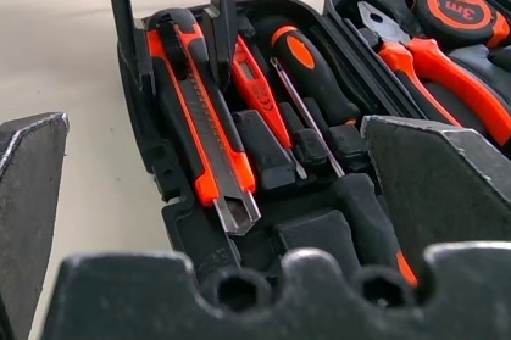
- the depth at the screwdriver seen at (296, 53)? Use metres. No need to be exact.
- around 0.29 m
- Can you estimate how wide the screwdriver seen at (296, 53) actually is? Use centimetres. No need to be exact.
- around 2 cm
